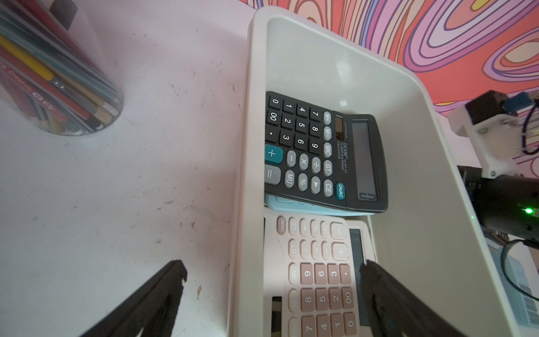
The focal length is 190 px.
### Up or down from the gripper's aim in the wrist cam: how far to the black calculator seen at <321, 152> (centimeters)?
0.4 centimeters up

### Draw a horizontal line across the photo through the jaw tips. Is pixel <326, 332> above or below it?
below

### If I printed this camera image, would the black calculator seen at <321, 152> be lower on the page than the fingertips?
no

